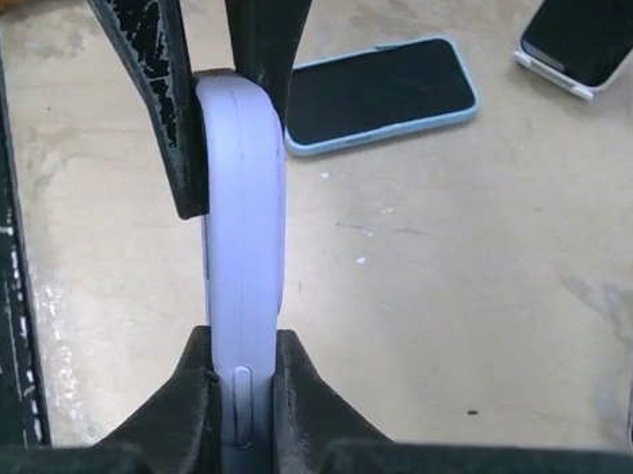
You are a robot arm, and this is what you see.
If a wipe transition reveals the image starting from the left edge, is the gripper revealed after or before the phone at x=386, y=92?
before
If the gripper is at the image centre, which way, left or right, must it move in the image to reach the light blue case at x=449, y=119?
right
In a 180-degree rotated copy of this photo, is the gripper to the left of the phone?
no
